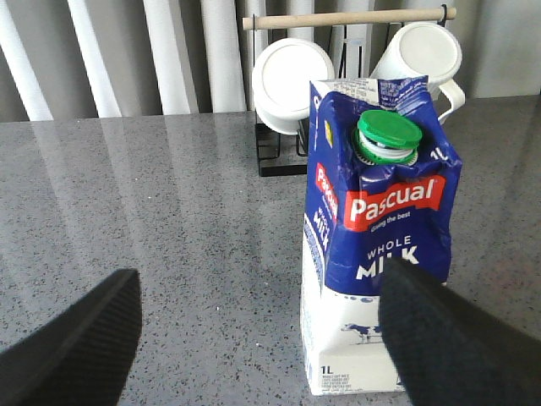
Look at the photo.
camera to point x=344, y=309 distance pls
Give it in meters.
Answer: Approx. 0.226 meters.
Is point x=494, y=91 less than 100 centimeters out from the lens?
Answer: Yes.
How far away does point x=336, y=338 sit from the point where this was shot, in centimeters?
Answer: Approx. 24.6 centimeters.
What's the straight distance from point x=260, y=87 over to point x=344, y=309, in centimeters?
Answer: Approx. 26.9 centimeters.
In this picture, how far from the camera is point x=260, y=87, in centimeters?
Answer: Approx. 43.0 centimeters.
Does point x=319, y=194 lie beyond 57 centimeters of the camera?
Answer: No.
